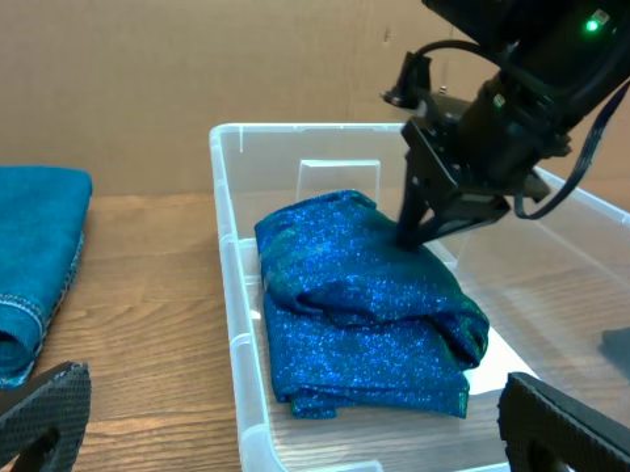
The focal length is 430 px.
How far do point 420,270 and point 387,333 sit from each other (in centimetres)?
5.8

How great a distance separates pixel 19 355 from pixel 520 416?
30.8 centimetres

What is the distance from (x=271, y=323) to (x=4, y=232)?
25.9cm

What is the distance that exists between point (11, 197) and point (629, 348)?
550 millimetres

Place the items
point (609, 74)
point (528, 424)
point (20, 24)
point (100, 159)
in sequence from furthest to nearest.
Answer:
point (100, 159)
point (20, 24)
point (609, 74)
point (528, 424)

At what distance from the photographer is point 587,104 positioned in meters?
0.234

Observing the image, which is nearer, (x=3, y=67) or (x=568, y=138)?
(x=568, y=138)

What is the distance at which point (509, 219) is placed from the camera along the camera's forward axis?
1.317 ft

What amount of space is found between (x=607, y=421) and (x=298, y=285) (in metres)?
0.232

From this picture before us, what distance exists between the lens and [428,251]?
352 millimetres

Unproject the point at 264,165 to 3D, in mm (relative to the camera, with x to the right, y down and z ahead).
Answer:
(-53, -72, 438)

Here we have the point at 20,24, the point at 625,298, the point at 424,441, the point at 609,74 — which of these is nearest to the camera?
the point at 609,74

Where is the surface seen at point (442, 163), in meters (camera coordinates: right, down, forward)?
(0.078, -0.045, 0.267)

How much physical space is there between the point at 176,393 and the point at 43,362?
0.108 m

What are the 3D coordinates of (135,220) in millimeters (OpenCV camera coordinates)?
(-221, -18, 513)

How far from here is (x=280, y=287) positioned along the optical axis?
11.71 inches

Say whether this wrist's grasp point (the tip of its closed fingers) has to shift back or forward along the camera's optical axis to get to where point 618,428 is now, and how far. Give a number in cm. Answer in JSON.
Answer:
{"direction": "back", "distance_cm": 2.6}

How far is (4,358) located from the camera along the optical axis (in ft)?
0.885

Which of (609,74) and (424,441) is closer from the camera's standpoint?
(609,74)

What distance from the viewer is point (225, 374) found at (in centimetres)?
31.6

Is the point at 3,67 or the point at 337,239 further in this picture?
the point at 3,67

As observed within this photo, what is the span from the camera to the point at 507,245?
40.8 cm

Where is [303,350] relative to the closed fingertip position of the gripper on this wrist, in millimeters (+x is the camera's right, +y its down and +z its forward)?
(-2, 40, 179)

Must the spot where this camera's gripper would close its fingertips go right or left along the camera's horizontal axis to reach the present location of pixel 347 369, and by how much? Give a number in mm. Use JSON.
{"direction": "right", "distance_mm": 26}

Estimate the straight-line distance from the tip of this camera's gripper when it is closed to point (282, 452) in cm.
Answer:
19.9

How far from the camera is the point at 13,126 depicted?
19.76 inches

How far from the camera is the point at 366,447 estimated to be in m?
0.273
